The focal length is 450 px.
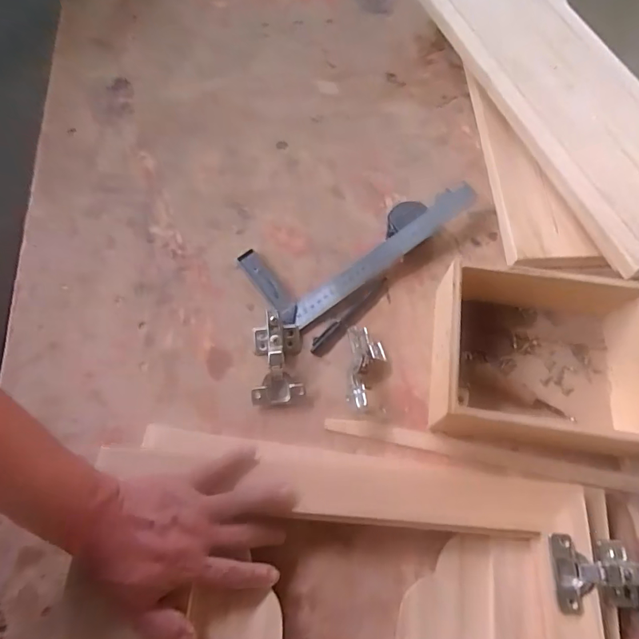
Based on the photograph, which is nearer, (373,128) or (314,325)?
(314,325)

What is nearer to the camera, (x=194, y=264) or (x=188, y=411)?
(x=188, y=411)

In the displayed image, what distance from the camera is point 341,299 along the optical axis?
1.824 ft

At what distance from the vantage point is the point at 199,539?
39.4cm

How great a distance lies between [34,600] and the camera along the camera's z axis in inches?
16.82

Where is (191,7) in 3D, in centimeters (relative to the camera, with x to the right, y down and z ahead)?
(-22.4, -54.8, 79.5)

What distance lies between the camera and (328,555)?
0.448 m

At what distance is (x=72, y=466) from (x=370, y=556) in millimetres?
289

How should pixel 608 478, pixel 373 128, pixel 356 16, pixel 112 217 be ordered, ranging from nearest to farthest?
pixel 608 478
pixel 112 217
pixel 373 128
pixel 356 16

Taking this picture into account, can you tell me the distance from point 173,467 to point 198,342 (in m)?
0.156

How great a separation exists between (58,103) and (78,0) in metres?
0.205

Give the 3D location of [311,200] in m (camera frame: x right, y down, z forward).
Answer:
(-0.011, -0.167, 0.636)

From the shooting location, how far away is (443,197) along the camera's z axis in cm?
60.7

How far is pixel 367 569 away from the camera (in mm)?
445

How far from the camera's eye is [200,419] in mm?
504

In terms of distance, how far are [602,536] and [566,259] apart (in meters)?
0.301

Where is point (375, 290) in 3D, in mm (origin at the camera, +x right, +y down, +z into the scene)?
(70, -36, 566)

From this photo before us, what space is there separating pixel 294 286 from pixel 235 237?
0.108 metres

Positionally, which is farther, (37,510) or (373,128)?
(373,128)

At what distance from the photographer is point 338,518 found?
17.04 inches

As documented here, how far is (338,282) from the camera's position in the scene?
22.13 inches

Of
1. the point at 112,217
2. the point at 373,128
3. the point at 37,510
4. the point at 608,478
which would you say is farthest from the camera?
the point at 373,128

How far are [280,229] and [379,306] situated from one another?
0.175m
